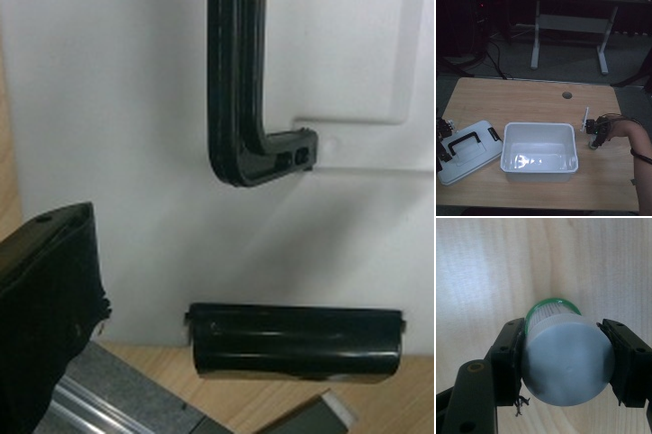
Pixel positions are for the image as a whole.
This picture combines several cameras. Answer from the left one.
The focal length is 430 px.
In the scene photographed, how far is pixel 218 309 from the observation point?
5.48 inches

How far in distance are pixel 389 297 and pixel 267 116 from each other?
0.227 feet

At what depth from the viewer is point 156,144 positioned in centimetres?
12.7

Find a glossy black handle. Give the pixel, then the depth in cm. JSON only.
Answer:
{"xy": [235, 82], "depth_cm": 8.2}

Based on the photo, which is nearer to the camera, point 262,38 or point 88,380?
point 262,38

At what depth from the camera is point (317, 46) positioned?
11.9 centimetres

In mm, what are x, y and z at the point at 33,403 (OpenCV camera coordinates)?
(-30, 31, 74)

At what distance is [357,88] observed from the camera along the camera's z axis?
0.121 metres

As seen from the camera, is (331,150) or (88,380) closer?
(331,150)

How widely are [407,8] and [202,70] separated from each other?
59 mm

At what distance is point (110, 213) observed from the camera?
0.134 meters

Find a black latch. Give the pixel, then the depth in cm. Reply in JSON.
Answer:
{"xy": [295, 339], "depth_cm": 13.6}

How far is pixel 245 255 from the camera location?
0.443ft

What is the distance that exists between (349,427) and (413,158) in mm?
115

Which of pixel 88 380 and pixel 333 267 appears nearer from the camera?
pixel 333 267

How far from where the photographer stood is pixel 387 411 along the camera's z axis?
17.4 cm

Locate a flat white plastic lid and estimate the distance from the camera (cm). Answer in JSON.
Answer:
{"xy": [126, 231], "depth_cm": 13.6}

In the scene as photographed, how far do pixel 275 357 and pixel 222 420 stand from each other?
0.061 meters

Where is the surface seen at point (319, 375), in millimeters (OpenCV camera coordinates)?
(34, 52, 141)

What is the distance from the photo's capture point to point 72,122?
0.419 feet
